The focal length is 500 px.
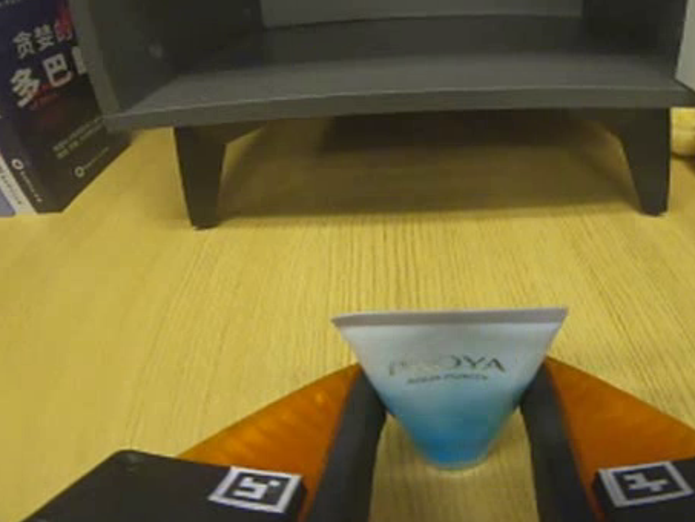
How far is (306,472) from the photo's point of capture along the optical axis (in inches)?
3.90

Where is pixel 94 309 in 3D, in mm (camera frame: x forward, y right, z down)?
(280, -156, 38)

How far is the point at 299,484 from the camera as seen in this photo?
0.290 ft

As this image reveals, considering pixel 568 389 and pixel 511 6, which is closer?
pixel 568 389

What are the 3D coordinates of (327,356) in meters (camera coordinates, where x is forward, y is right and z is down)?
(0.227, -0.010, 0.050)

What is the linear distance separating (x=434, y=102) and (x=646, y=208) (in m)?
0.151

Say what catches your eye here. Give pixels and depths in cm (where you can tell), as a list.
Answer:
- blue-and-white tube (450, 389)
- wooden table (69, 320): 27.5 cm

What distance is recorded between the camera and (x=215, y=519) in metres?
0.075

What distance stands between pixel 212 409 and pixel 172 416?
0.021 meters

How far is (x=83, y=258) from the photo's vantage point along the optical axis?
0.324 meters

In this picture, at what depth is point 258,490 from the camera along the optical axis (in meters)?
0.085

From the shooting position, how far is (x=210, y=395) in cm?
22.1

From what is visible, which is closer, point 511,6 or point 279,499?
point 279,499

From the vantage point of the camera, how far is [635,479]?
0.073 meters

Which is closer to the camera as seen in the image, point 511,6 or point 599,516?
point 599,516

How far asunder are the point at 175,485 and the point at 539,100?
0.242m

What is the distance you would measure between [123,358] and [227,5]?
0.344m

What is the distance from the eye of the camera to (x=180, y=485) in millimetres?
85
